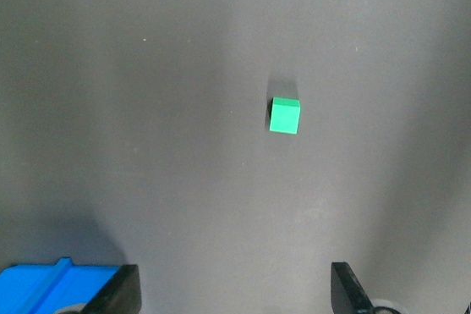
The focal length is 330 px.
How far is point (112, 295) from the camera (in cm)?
12.3
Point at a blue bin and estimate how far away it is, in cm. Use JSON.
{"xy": [24, 296], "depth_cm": 52.7}
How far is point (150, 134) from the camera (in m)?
0.477
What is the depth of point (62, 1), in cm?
40.3
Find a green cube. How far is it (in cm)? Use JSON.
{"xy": [285, 108], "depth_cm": 41.8}
